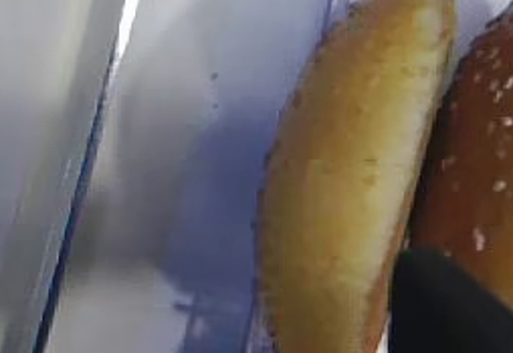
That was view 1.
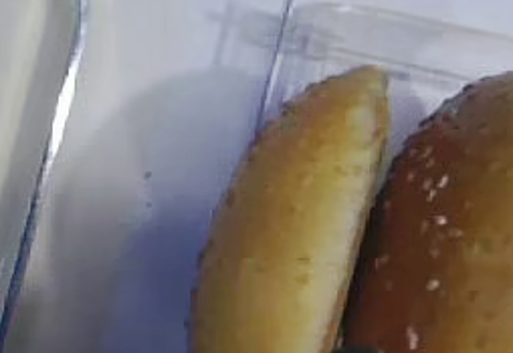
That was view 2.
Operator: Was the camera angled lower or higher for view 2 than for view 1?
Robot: higher
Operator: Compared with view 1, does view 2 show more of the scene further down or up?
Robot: up
